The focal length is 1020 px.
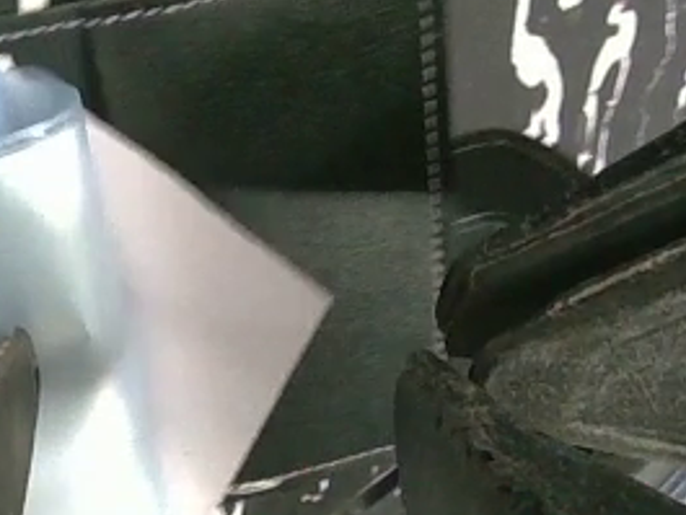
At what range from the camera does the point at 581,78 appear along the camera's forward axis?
0.988ft

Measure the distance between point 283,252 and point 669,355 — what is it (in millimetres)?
78

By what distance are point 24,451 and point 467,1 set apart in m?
0.159

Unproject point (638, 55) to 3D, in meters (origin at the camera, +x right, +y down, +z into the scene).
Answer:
(0.090, -0.062, 0.324)

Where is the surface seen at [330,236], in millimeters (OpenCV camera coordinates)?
(-3, -4, 188)

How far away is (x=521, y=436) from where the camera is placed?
0.353 ft

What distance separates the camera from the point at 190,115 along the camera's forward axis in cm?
17.2

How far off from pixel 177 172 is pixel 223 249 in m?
0.016

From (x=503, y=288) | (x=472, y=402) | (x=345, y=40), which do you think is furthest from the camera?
(x=345, y=40)

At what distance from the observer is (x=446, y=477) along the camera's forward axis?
0.113 metres

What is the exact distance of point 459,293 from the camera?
14.5cm

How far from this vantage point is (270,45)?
17.3 centimetres

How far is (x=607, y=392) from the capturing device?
128 mm

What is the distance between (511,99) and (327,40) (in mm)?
110

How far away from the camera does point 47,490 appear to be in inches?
6.26

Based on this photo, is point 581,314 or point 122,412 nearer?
point 581,314

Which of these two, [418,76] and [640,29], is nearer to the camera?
[418,76]

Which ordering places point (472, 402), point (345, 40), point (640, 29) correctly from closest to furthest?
point (472, 402) < point (345, 40) < point (640, 29)

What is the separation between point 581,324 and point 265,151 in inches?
2.91

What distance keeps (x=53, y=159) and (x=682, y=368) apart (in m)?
0.088

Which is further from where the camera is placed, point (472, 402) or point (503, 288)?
point (503, 288)

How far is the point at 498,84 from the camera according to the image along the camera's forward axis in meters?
0.269

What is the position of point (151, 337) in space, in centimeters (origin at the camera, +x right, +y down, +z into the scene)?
(-3.2, 1.3, 16.9)
